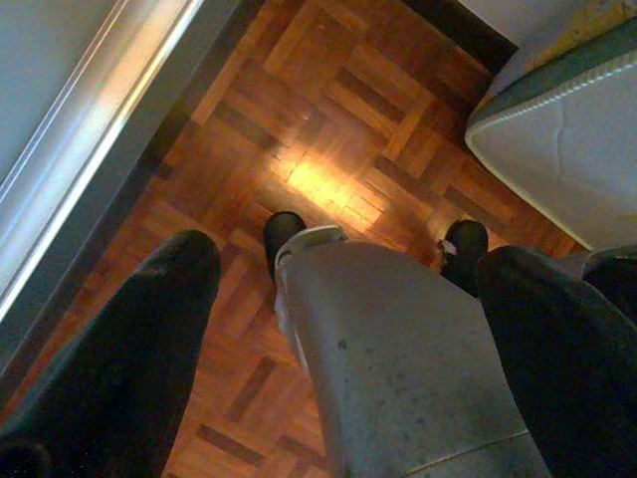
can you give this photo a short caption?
looking down at a shiny parquet floor
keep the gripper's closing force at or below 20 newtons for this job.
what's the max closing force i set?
20 newtons
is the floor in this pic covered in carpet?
no, it's bare wood in a parquet pattern.
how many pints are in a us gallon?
8 pints
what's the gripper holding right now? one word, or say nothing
nothing
What distance is the wooden parquet floor @ 327,128 from the camera at? Use millimeters. A rough figure will do. Use a full sentence.
The distance from the camera to the wooden parquet floor @ 327,128 comes out to 601 millimeters.
Which is closer to the camera if you compare the sliding door track @ 89,168 and the point at 406,339? Use a full sentence.
Of the sliding door track @ 89,168 and the point at 406,339, the lower depth value goes to the point at 406,339.
